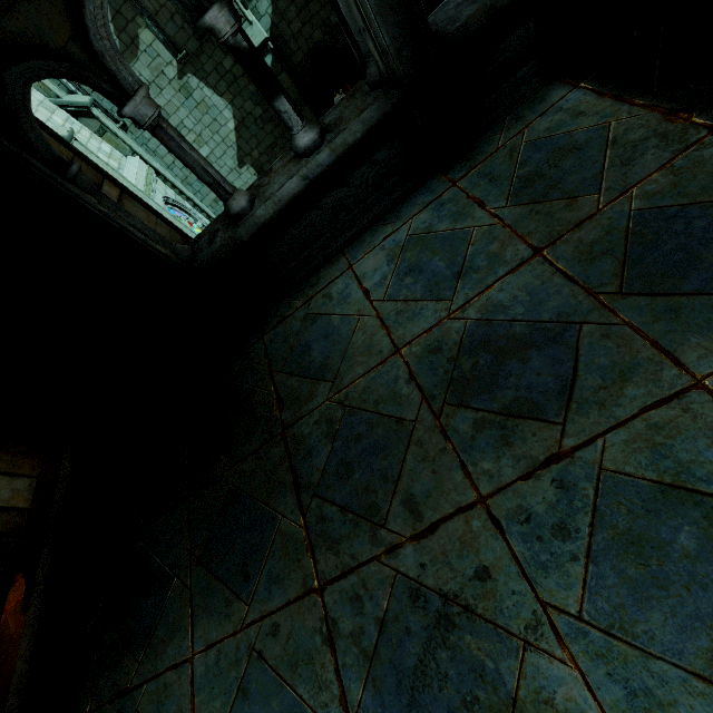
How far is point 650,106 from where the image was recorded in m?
2.87

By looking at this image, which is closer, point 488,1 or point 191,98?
point 488,1

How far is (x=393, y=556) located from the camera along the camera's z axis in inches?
95.4

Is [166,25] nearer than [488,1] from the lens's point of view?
No

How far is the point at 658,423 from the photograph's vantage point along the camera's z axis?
1.98 meters

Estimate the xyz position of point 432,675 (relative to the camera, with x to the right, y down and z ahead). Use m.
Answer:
(0.43, 1.82, 2.03)

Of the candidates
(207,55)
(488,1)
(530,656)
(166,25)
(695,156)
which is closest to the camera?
(530,656)

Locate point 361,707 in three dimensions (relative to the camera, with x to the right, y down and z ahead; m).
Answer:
(0.03, 2.12, 2.15)

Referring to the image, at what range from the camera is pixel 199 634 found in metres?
2.98

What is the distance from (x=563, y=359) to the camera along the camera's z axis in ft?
7.85

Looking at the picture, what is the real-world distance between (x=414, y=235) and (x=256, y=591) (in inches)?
139

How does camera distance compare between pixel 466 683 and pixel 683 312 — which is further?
pixel 683 312

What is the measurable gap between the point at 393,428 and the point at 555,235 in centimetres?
199

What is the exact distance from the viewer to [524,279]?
2803 millimetres

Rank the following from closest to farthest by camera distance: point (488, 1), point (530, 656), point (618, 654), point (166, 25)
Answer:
point (618, 654), point (530, 656), point (488, 1), point (166, 25)

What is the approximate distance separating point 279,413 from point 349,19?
11.7 ft

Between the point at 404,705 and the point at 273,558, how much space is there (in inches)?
52.9

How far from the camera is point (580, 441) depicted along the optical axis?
2.14 metres

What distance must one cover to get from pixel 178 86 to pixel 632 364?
14740mm

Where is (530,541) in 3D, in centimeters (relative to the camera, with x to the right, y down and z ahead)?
(101, 107, 206)

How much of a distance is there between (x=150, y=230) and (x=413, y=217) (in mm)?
2761

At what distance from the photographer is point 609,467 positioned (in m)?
2.01

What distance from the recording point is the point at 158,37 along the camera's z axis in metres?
10.5
